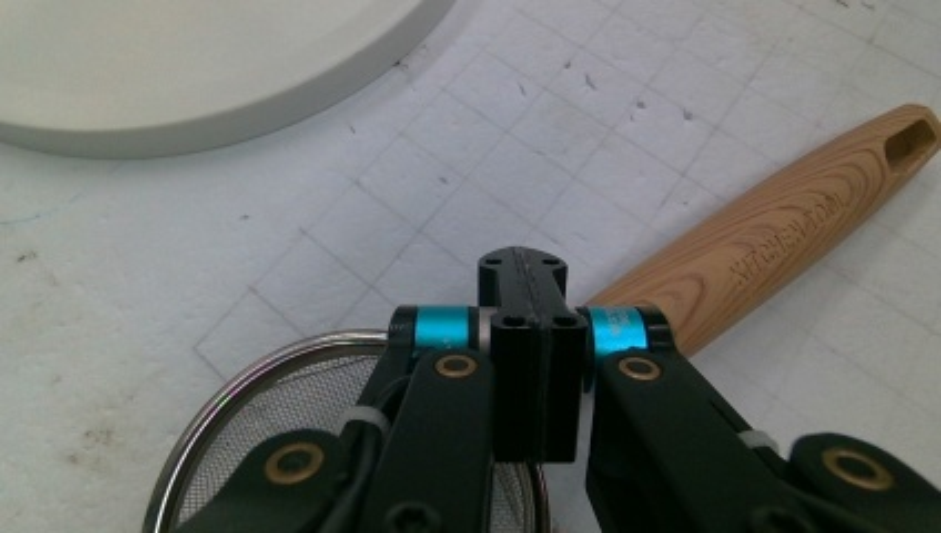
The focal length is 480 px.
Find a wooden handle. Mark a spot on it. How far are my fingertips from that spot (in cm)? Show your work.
Where the fingertips would meet: pixel (511, 298), depth ≈ 11.4 cm
Wooden handle: pixel (735, 258), depth ≈ 10.9 cm
Forward = object depth - fingertip depth = 10.9 - 11.4 = -0.5 cm
Right of the fingertips ≈ 5.1 cm
Down from the fingertips ≈ -0.9 cm
Straight-line distance = √(forward² + right² + down²) = √((-0.5)² + 5.1² + (-0.9)²) = 5.2 cm
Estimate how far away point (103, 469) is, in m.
0.110
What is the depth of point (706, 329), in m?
0.107
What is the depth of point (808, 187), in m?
0.117
